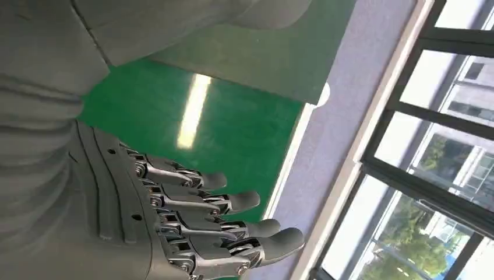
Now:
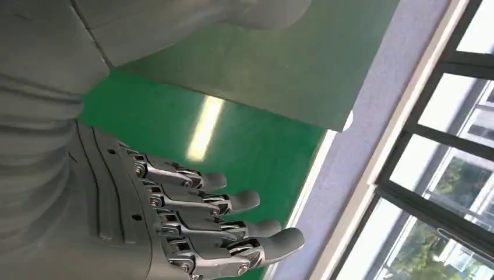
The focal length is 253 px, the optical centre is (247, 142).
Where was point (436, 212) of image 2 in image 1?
[421, 187]
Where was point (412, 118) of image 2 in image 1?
[393, 96]
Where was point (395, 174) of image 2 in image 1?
[379, 151]
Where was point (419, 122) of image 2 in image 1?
[401, 100]
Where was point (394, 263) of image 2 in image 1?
[382, 238]
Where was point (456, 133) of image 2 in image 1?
[437, 110]
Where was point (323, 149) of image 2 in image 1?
[302, 124]
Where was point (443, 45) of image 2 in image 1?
[422, 22]
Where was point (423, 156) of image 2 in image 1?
[406, 132]
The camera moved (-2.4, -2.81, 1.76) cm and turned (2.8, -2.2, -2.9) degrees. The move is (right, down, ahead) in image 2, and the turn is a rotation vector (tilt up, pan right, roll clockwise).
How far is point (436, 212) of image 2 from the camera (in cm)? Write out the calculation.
Match in image 1: (421, 187)
Lens distortion: small
Without the rotation = (421, 187) rotated by (-2.8, 2.2, 2.9) degrees = (435, 211)
Shift in x = 435 - 436 = -1 px, too small to triangulate
Estimated depth ≈ 214.0 cm
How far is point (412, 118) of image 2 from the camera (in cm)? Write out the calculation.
Match in image 1: (393, 96)
Lens distortion: small
Without the rotation = (393, 96) rotated by (-2.8, 2.2, 2.9) degrees = (407, 116)
Shift in x = 407 - 412 = -5 px, too small to triangulate
Estimated depth ≈ 243.9 cm
